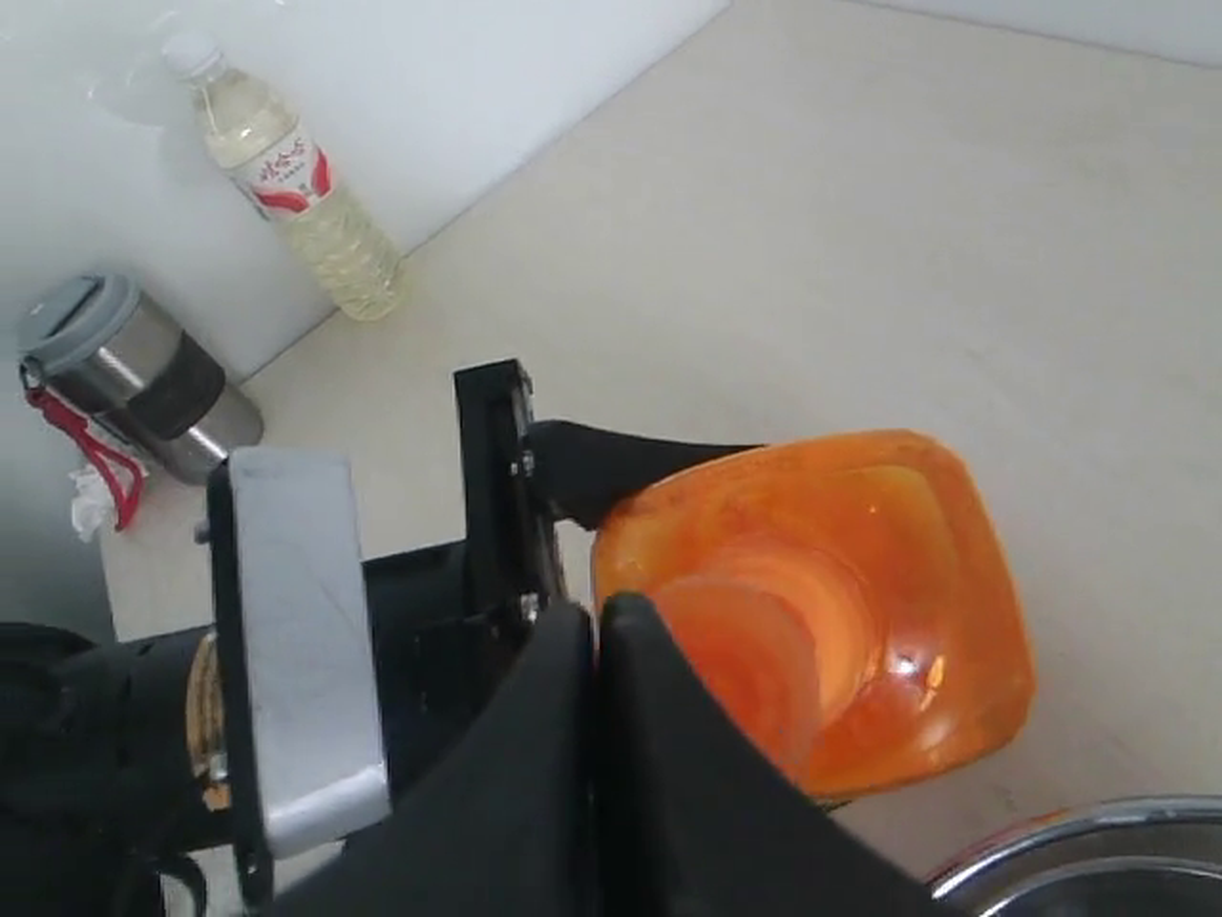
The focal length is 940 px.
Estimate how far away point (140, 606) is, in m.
0.558
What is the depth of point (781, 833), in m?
0.070
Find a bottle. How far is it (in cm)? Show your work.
Position in the image: (256, 142)
Edge pixels: (250, 200), (315, 144)
Apparent size = sqrt((315 - 250)^2 + (200 - 144)^2) = 86 px
Real size ≈ 5.4 cm
Depth = focal length * real size / apparent size = 940 * 5.4 / 86 = 59.0 cm
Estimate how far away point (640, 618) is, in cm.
11.3
